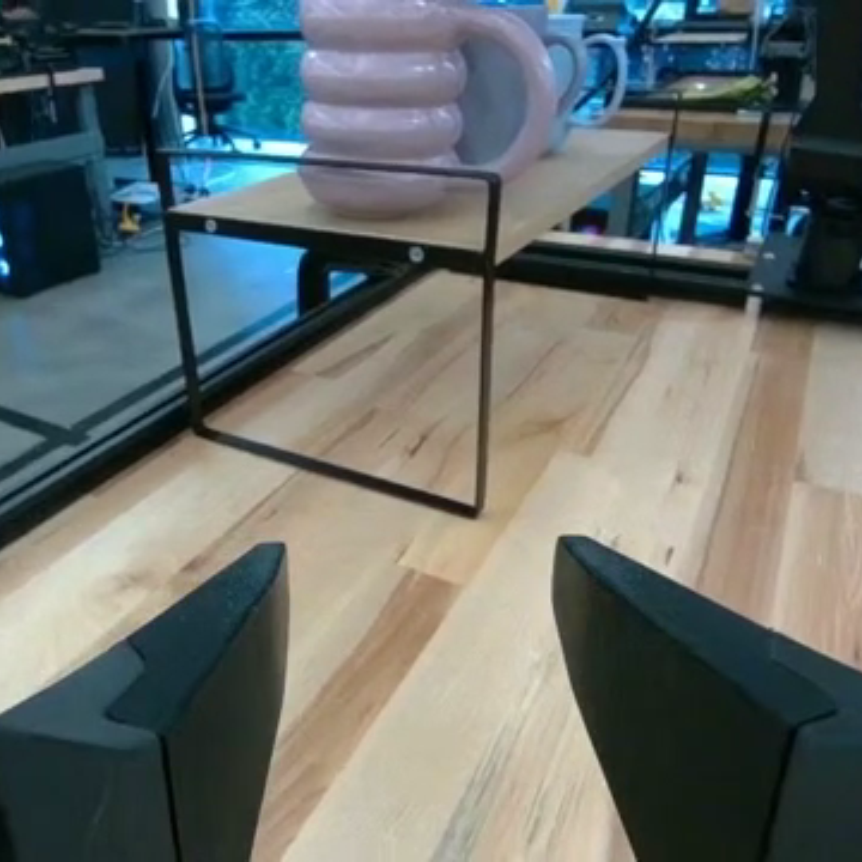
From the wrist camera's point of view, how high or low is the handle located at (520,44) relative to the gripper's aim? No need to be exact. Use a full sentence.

In the gripper's frame, the handle located at (520,44)'s up/down displacement from the approach line is 11 cm up.

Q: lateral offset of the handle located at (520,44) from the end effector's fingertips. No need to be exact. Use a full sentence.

The arm's lateral step to align the jaws with the handle located at (520,44) is 7 cm to the right.

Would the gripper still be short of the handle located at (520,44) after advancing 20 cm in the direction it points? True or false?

True

